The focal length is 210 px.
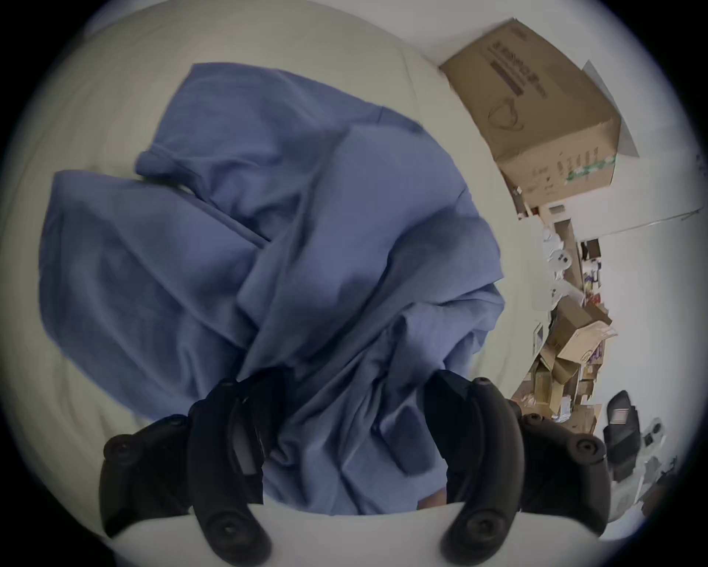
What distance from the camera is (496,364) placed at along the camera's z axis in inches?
10.56

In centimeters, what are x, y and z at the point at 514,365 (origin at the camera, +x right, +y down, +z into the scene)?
(32.9, 16.7, 32.9)

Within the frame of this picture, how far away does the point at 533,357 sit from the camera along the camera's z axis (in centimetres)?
46.2

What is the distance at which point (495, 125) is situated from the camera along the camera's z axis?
1.456ft

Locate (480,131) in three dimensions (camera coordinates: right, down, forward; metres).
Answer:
(0.403, -0.490, 0.473)

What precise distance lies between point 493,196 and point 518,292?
215mm

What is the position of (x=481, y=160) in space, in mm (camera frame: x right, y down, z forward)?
(284, -277, 361)

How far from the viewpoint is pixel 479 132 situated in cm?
45.8

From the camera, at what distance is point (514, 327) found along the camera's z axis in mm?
334

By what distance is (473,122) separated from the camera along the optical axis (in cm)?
44.5

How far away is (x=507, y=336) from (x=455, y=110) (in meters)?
0.521

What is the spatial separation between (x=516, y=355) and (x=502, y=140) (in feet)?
2.018

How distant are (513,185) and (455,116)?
1.279 feet

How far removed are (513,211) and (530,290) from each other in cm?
23.0

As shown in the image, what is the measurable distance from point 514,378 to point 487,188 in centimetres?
40.4

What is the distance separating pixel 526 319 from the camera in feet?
1.315

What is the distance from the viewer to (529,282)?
1.504 ft

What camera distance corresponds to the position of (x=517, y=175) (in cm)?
48.3
